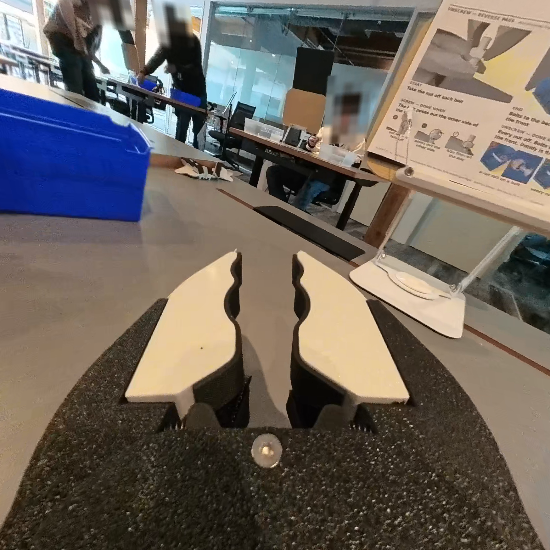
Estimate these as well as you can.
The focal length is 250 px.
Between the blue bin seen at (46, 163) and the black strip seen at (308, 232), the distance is 43cm.
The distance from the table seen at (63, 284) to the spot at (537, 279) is 475cm.
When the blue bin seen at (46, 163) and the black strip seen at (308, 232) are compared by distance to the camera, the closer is the blue bin.
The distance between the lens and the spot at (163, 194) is 48cm.
